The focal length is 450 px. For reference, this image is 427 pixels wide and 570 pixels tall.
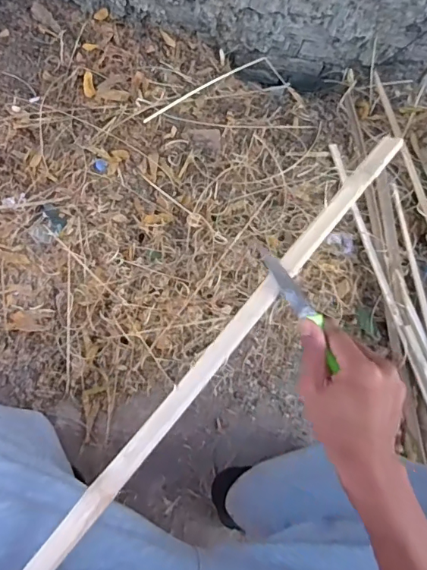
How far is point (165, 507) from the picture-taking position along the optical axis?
789 mm

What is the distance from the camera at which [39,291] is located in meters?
0.822

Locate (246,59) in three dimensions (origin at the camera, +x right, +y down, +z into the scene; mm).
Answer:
(76, -512, 952)

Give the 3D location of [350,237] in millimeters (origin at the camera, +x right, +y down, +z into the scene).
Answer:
(260, -97, 874)

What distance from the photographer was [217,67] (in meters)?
0.919

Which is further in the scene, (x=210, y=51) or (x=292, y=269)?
(x=210, y=51)

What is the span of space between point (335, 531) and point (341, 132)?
692mm

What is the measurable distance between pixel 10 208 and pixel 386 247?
0.705 meters

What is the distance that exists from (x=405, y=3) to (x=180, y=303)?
70.0 centimetres

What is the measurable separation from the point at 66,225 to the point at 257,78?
0.579 meters

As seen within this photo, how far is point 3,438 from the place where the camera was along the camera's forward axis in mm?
467

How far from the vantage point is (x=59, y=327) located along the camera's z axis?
2.666 ft

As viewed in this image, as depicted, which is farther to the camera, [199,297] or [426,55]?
[426,55]

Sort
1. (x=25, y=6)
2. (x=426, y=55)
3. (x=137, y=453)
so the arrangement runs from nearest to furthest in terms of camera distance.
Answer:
(x=137, y=453) < (x=25, y=6) < (x=426, y=55)

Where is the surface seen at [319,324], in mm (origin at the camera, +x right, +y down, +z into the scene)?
(97, 32, 437)

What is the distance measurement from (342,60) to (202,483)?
88.8 centimetres

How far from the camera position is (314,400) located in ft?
1.357

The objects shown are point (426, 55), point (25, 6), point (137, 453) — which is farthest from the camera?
point (426, 55)

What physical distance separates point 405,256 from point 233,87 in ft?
1.594

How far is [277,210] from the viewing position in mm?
862

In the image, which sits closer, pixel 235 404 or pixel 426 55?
pixel 235 404

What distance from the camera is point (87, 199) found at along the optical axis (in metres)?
0.839

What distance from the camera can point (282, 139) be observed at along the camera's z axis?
0.882 metres
